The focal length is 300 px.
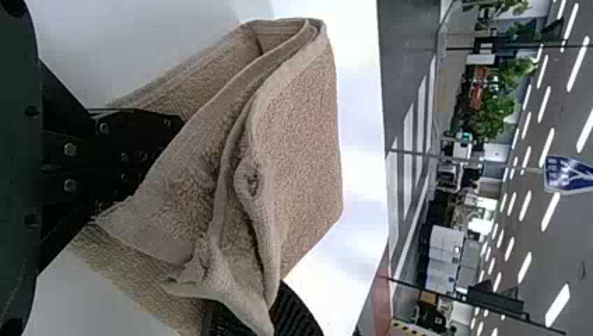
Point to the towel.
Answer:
(301,140)

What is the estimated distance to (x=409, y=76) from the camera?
335.6cm
